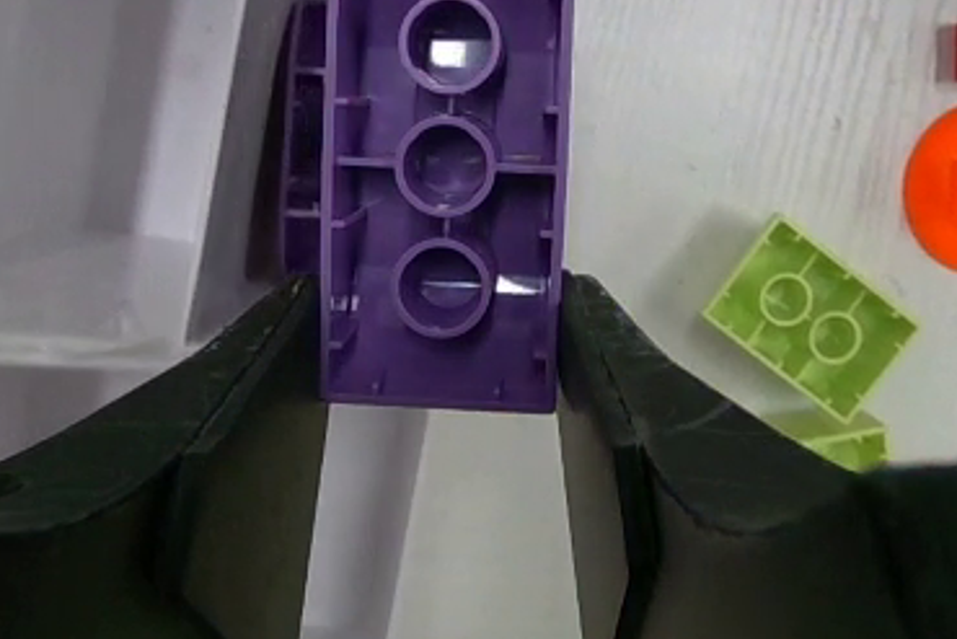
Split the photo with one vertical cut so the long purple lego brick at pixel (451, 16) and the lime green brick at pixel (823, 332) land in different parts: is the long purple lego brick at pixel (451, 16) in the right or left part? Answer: left
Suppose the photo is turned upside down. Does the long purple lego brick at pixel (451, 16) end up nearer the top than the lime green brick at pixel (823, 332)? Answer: no
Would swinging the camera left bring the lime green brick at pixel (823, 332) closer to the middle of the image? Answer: no
